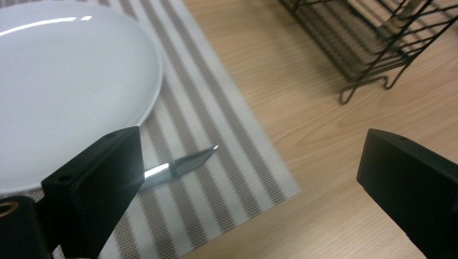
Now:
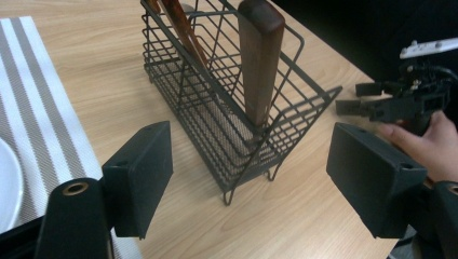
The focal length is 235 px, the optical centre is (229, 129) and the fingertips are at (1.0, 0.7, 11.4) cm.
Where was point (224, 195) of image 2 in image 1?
[340, 95]
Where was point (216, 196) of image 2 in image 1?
[331, 96]
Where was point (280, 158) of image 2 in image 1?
[408, 60]
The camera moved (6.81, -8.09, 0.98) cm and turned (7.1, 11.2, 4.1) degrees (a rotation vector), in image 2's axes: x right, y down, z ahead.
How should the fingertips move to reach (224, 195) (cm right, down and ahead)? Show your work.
Same point in image 1: (340, 95)
Lens distortion: small
With the camera's turn undone = (340, 95) rotated by (-7.1, -11.2, -4.1) degrees = (286, 120)
Parallax in y = 120 - 195 = -75 px
Pixels from centre = 120 - 129 = -9 px
Depth = (focal length * move down - pixels from centre * move ahead) / parallax = (235 * (-8.09) - (-9) * 0.98) / (-75) = (-1901.15 - (-8.82)) / (-75) = -1892.33 / (-75) = 25.2 cm
Right of the camera = (x - centre x) * depth / focal length = (224 - 229) * 25.2 / 235 = -0.5 cm
Down from the camera = (y - centre y) * depth / focal length = (195 - 129) * 25.2 / 235 = 7.1 cm
Offset = (right, down, depth) - fingertips = (-0.5, 7.1, 25.2) - (1.0, 0.7, 11.4) = (-1.5, 6.4, 13.8) cm
Between the fingers? no
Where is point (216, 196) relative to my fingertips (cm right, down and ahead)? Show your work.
Same point in image 1: (331, 96)
Lens distortion: small
With the camera's turn undone = (331, 96) rotated by (-7.1, -11.2, -4.1) degrees = (278, 121)
Parallax in y = 121 - 196 = -75 px
Pixels from centre = 121 - 129 = -8 px
Depth = (focal length * move down - pixels from centre * move ahead) / parallax = (235 * (-8.09) - (-8) * 0.98) / (-75) = (-1901.15 - (-7.84)) / (-75) = -1893.31 / (-75) = 25.2 cm
Right of the camera = (x - centre x) * depth / focal length = (216 - 229) * 25.2 / 235 = -1.4 cm
Down from the camera = (y - centre y) * depth / focal length = (196 - 129) * 25.2 / 235 = 7.2 cm
Offset = (right, down, depth) - fingertips = (-1.4, 7.2, 25.2) - (1.0, 0.7, 11.4) = (-2.4, 6.5, 13.8) cm
Between the fingers? no
